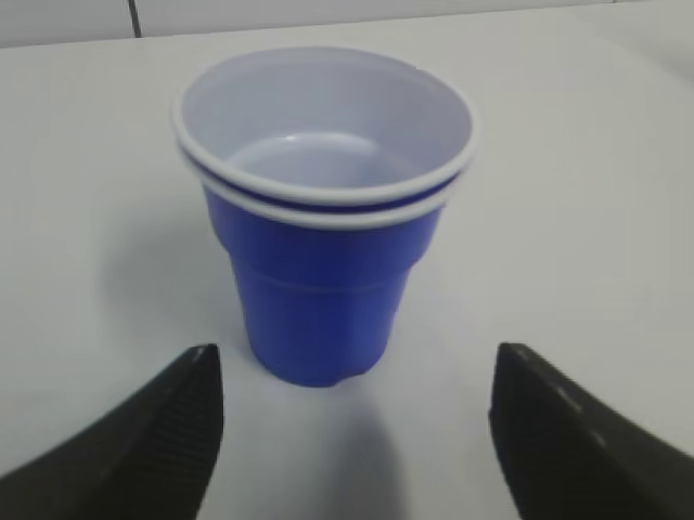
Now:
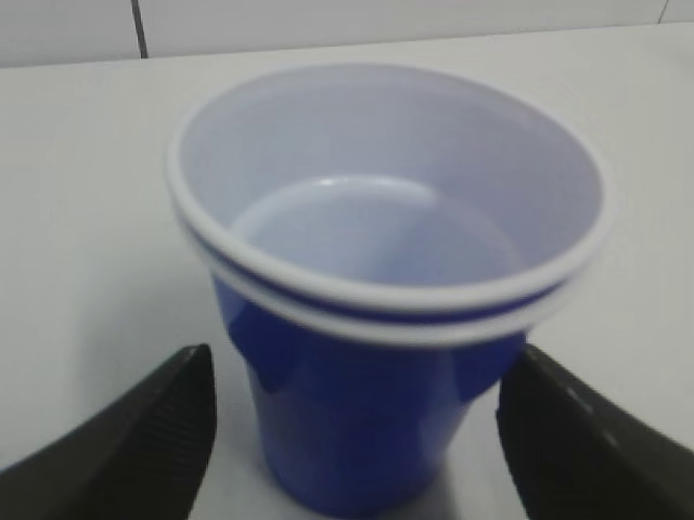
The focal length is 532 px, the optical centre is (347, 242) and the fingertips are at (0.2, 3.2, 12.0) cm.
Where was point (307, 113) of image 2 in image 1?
[280, 82]
